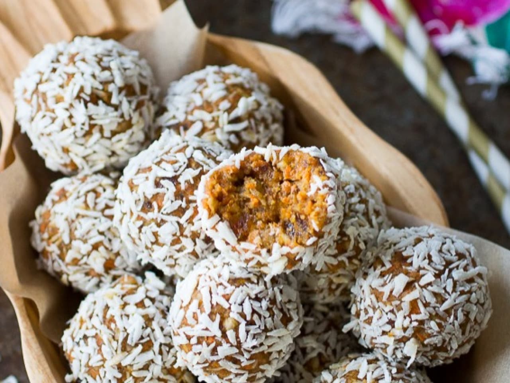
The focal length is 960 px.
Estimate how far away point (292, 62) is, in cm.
31.2
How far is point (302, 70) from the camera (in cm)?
31.1
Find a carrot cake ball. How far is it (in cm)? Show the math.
Location: (274, 206)
Endpoints: (198, 208), (343, 204)
Span in pixels = sqrt((343 - 198)^2 + (208 - 204)^2) = 145 px
Physical span: about 3.5 cm
Distance from the camera = focal length * physical span / span in pixels = 960 * 3.5 / 145 = 23.2 cm
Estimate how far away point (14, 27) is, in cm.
31.3
